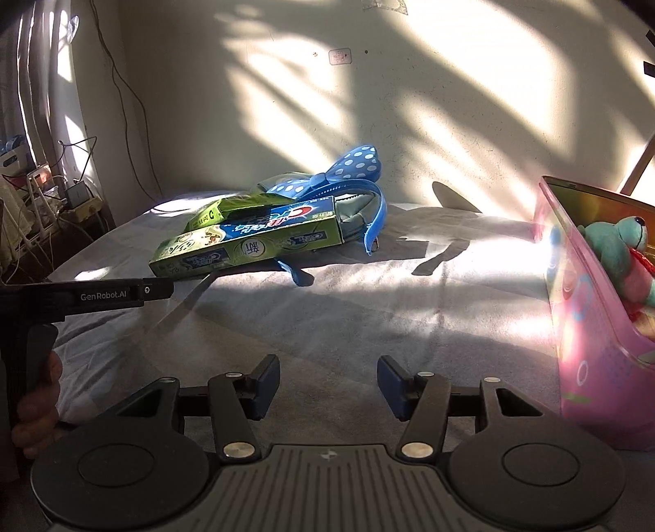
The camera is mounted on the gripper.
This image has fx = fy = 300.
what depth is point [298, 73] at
365 mm
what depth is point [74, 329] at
236 mm
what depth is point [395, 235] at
318 mm
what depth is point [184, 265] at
280 mm
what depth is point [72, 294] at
125 mm
